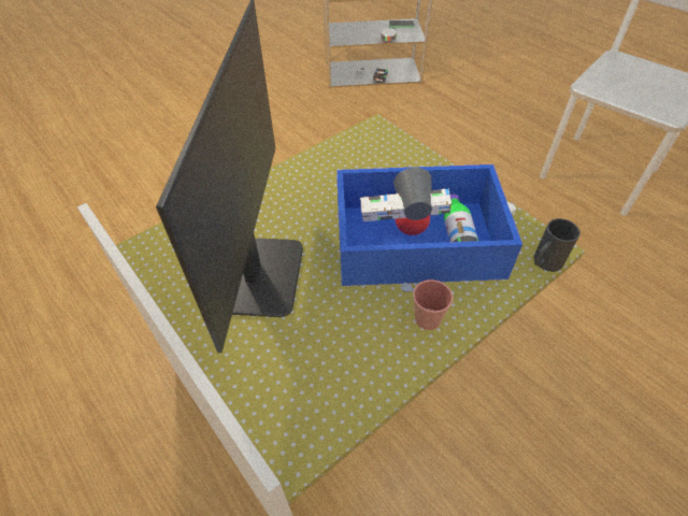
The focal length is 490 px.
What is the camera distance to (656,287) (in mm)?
1886

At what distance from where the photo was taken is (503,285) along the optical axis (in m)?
1.103

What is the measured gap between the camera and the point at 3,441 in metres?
1.535

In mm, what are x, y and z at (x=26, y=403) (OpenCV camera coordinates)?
(-1047, 480, 1614)

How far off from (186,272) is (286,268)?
0.471 m

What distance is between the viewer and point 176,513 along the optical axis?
4.585 ft

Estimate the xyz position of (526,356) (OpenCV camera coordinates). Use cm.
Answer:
(63.4, 34.2, 170.4)

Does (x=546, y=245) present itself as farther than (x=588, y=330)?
No

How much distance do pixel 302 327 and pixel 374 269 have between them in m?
0.199

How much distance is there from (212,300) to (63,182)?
6.427 feet

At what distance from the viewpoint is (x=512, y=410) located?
158.1 cm

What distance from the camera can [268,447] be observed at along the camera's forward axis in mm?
878

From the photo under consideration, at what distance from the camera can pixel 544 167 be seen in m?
2.252

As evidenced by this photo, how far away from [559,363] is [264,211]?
3.747 feet

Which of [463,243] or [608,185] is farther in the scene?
[608,185]

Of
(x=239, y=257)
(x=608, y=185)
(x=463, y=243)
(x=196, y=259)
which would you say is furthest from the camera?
(x=608, y=185)

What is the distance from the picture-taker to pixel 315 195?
1301mm

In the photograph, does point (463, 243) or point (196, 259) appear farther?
point (463, 243)

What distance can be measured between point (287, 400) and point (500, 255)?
53.3 cm

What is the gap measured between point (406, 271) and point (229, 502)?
890 millimetres

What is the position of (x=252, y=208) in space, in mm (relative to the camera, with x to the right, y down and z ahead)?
(-186, -101, 989)

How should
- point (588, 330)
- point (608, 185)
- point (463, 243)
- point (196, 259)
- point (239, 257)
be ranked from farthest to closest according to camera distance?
point (608, 185) > point (588, 330) > point (463, 243) > point (239, 257) > point (196, 259)

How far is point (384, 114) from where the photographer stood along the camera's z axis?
2643mm
